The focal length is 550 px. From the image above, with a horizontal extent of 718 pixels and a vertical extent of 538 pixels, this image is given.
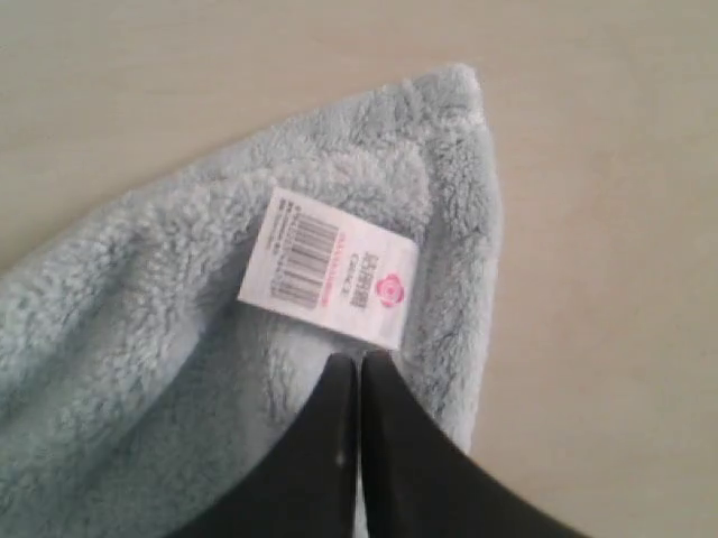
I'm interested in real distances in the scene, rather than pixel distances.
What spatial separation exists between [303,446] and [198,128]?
0.377 ft

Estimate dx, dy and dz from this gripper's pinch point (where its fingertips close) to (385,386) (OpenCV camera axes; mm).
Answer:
(6, -7, -21)

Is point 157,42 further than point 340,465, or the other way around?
point 157,42

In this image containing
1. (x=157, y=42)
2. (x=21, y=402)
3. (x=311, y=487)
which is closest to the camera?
(x=311, y=487)

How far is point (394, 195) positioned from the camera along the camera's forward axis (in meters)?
0.153

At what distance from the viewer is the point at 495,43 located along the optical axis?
165 millimetres

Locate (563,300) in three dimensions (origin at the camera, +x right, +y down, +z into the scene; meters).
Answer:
(0.057, 0.015, 0.153)

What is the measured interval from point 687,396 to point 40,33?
216mm

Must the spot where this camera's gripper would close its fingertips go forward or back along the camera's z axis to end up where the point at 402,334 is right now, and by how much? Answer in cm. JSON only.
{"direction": "forward", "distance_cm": 3.0}

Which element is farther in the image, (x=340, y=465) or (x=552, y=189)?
(x=552, y=189)

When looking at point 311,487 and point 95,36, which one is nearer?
point 311,487

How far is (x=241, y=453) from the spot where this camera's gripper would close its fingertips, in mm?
44

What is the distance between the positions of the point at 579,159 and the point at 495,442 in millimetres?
82

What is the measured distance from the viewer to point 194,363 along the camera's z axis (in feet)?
0.489

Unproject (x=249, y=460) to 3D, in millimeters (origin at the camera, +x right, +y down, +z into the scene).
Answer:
(-28, 55, 143)

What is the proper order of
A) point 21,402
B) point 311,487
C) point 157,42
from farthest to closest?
point 157,42 → point 21,402 → point 311,487

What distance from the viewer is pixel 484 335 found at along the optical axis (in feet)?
0.488

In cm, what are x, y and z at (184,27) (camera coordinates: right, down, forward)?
(-5.3, -6.7, 17.1)

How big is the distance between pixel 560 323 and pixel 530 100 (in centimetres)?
6.5

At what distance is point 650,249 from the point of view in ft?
0.505

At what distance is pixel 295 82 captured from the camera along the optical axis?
166mm

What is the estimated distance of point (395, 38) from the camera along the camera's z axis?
6.56 inches

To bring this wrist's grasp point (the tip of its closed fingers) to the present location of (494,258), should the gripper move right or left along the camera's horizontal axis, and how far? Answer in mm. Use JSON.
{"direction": "right", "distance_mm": 38}

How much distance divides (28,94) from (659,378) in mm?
200

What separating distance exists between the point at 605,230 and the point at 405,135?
0.203 feet

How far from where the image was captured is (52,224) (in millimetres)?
164

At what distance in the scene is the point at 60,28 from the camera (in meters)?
0.174
